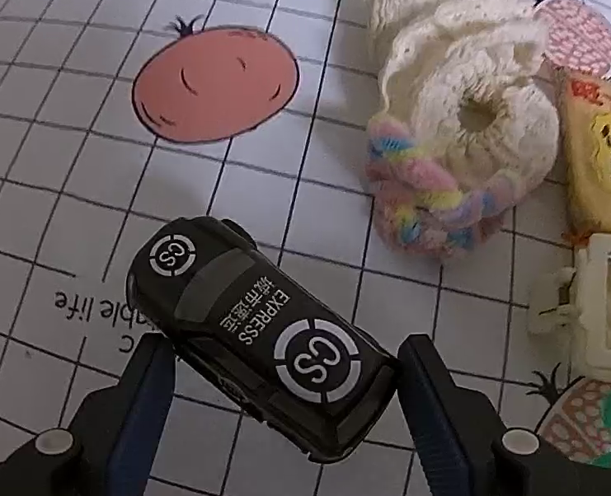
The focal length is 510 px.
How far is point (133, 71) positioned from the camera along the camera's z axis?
0.656ft

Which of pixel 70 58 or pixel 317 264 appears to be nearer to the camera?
pixel 317 264

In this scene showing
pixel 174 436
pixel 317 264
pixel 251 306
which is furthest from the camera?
pixel 317 264

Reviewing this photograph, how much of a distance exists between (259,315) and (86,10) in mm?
193

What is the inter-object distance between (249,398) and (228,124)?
4.68 inches

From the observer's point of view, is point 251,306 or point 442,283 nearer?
point 251,306

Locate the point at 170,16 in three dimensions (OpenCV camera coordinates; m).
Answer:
(-0.062, -0.107, 0.213)

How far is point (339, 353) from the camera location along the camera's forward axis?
10.6cm

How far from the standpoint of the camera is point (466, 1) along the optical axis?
0.552 feet

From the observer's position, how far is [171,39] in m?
0.208

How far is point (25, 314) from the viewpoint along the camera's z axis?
0.526 ft

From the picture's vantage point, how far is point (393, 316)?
17.2 cm

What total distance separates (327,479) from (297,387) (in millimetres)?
67

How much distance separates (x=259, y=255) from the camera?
11.9cm

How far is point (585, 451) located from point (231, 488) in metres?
0.128

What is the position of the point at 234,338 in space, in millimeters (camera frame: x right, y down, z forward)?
(-15, 19, 106)

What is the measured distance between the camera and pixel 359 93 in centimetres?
20.4
